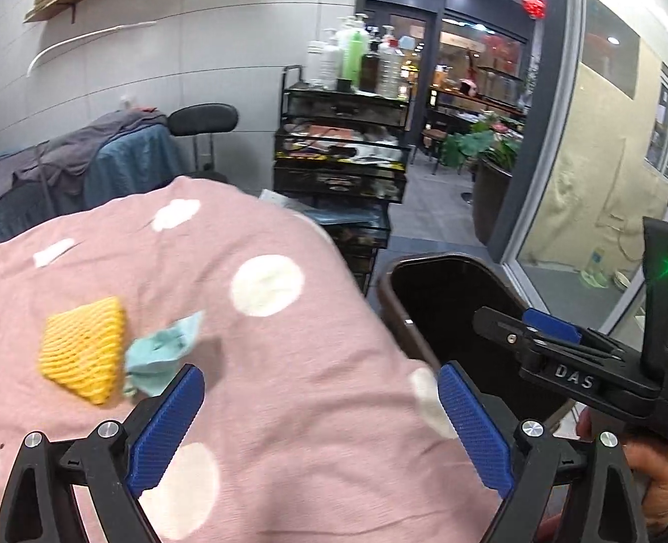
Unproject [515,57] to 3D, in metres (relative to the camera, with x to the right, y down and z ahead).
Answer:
(2.747, -3.218, 3.188)

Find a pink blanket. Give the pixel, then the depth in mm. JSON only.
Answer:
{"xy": [300, 450], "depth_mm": 159}

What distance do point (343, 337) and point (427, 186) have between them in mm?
2946

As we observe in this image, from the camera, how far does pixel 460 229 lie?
2.217 m

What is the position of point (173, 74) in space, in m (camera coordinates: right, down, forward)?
(-0.698, -0.884, 1.026)

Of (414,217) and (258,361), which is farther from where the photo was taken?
(414,217)

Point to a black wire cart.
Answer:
[340, 154]

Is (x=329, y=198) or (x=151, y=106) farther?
(x=151, y=106)

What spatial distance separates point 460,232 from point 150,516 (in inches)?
92.62

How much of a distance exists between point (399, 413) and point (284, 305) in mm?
129

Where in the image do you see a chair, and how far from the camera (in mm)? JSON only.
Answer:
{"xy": [204, 119], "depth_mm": 1074}

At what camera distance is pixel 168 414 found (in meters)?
0.076

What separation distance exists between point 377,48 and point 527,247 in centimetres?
135.0

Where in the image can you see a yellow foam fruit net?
[85,352]

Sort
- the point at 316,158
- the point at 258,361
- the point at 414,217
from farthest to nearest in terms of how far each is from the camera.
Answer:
the point at 414,217
the point at 316,158
the point at 258,361

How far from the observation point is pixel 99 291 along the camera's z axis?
248 mm

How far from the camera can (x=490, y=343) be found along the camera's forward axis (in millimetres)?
450

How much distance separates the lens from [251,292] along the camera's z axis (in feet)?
0.863

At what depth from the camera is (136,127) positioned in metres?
0.858

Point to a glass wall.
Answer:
(622, 143)

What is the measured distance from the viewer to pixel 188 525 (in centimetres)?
11.2

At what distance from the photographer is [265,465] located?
0.149 meters

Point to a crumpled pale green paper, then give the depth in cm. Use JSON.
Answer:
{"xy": [162, 350], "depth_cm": 20.0}
